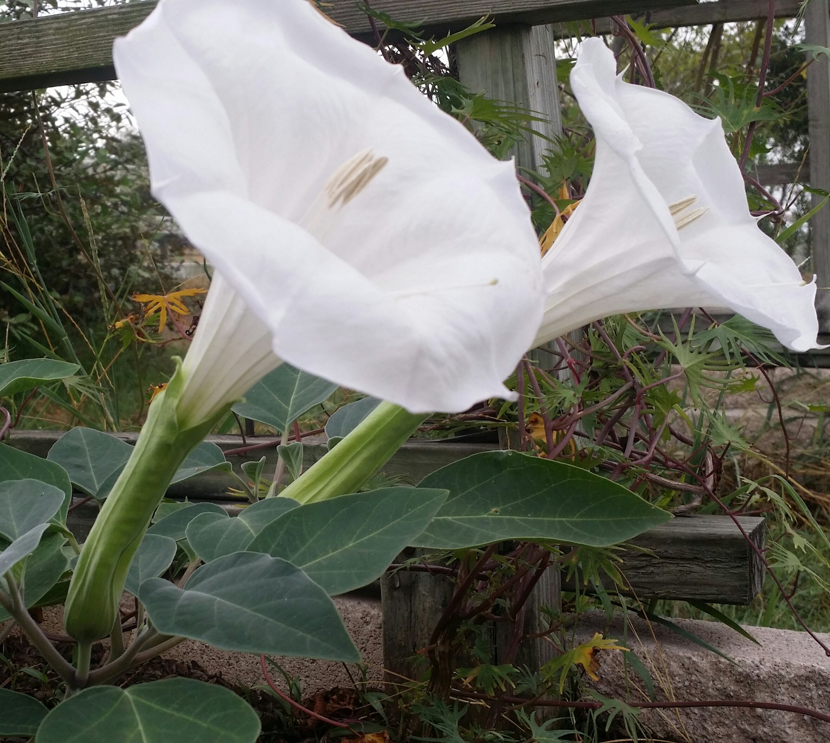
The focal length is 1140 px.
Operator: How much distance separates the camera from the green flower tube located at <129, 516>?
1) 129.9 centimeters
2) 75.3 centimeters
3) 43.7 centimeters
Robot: 3)
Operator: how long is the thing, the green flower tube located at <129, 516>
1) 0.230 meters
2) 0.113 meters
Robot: 2)
